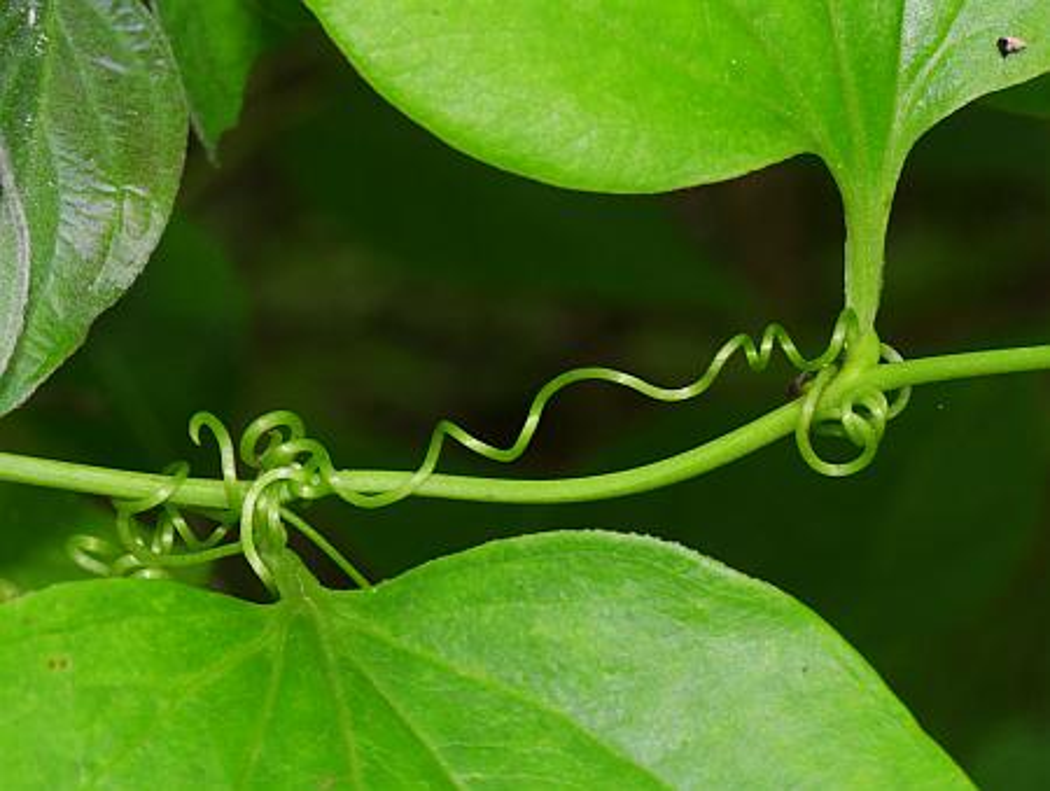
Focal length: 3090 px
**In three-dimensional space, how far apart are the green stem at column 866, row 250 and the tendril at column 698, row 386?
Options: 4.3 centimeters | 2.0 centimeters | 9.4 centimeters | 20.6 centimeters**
2.0 centimeters

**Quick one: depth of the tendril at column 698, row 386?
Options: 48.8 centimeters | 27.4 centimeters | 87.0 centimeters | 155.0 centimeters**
27.4 centimeters

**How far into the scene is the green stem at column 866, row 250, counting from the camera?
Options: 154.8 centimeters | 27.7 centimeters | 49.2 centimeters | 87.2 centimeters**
27.7 centimeters

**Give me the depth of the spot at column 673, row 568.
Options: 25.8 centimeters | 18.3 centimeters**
25.8 centimeters

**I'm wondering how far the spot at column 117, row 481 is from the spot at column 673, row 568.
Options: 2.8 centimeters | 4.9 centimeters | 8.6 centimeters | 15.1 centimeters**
4.9 centimeters

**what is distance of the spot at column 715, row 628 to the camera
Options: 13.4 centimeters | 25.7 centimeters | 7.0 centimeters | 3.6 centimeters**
25.7 centimeters

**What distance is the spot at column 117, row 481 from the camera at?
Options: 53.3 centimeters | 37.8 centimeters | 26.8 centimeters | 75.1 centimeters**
26.8 centimeters

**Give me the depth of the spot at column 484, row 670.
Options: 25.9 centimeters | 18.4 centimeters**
25.9 centimeters

